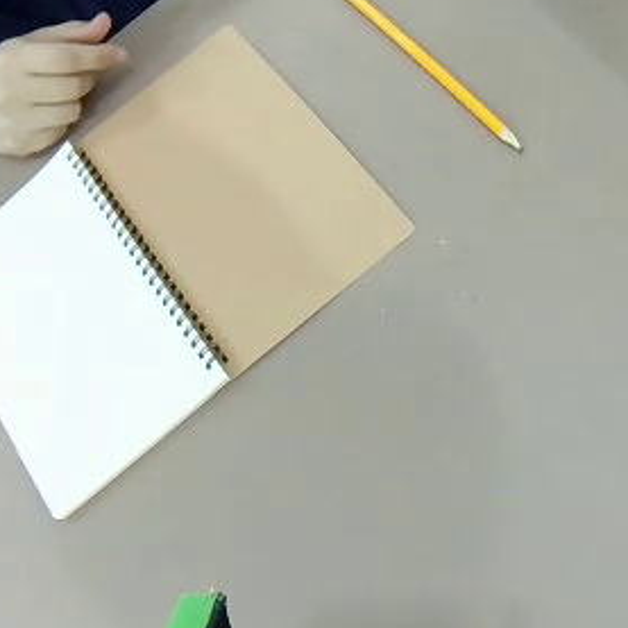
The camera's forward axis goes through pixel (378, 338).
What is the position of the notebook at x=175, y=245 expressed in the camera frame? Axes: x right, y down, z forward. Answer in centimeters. (-12.5, -5.7, 49.5)
